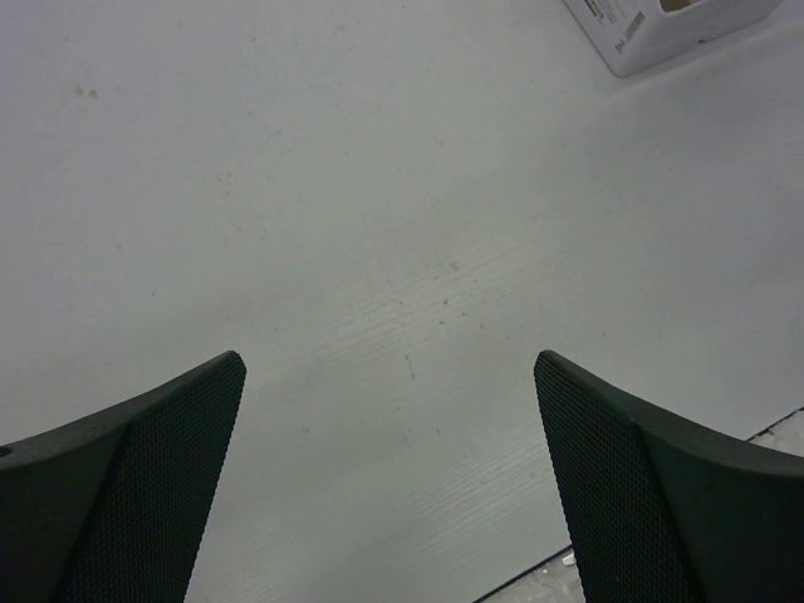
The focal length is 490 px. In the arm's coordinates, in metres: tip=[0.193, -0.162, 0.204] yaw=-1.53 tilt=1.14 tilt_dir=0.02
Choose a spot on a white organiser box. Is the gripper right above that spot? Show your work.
White organiser box: at (637, 34)
Spot straight below the gripper: (375, 423)
Gap right in the image ≈ 0.199 m
Gap up in the image ≈ 0.298 m
Image right, in the arm's axes = (cos(yaw), sin(yaw)) = (cos(-1.53), sin(-1.53)) = (0.041, -0.999)
Image up, in the arm's axes = (-sin(yaw), cos(yaw)) = (0.999, 0.041)
Move = gap right × image right + gap up × image up = 0.199 × (0.041, -0.999) + 0.298 × (0.999, 0.041) = (0.306, -0.187) m
Target = tip + move = (0.193, -0.162) + (0.306, -0.187) = (0.499, -0.349) m
Distance to move = √(0.306² + (-0.187)²) = 0.359 m
Lined up (within 0.02 m)? 0.359 ≥ 0.02, so no
